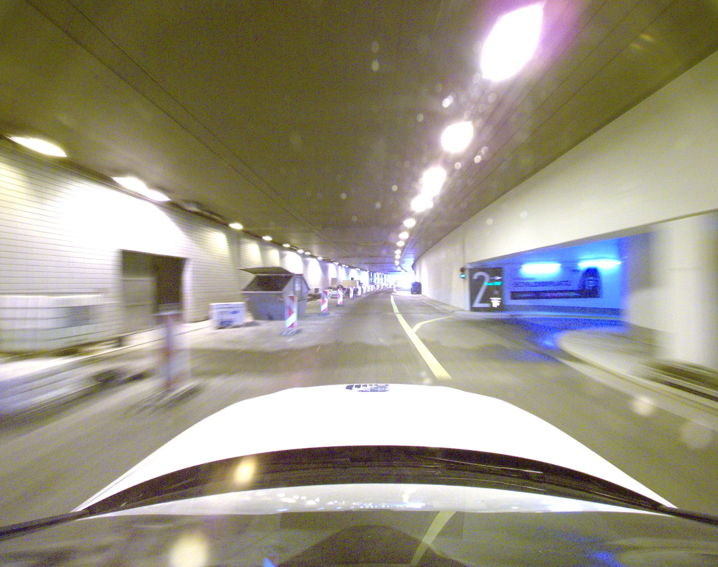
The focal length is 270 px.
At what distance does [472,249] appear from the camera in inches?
482

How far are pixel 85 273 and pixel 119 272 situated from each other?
1.14 m

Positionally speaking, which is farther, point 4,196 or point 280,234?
point 280,234

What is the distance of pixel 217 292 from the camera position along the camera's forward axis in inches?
486

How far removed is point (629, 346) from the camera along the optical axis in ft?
19.0

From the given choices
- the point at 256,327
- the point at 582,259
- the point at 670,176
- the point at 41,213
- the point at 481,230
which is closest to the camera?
the point at 670,176

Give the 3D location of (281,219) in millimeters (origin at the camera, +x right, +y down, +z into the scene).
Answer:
(-3798, -2828, 12405)

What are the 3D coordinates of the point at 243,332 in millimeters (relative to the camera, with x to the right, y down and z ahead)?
(-3845, 1588, 8558)

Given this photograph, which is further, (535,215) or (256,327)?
(256,327)

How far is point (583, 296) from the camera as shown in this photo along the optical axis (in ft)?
41.3

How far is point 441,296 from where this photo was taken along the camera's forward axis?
19206 mm

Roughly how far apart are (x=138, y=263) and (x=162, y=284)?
3.48 meters

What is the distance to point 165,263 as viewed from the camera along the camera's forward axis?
11613 mm

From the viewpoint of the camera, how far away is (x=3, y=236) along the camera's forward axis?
17.3 feet

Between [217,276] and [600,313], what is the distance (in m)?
17.8

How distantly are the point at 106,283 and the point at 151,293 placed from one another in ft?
5.65

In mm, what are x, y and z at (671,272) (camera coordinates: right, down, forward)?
(4663, -134, 4074)

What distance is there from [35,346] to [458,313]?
1319 cm

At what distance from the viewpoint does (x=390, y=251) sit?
25461mm

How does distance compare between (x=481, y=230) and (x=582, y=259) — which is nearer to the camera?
(x=481, y=230)

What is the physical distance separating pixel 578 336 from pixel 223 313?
10.7 metres

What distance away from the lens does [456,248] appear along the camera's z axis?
1480 cm

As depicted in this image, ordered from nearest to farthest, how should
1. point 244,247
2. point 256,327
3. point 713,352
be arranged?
point 713,352 → point 256,327 → point 244,247
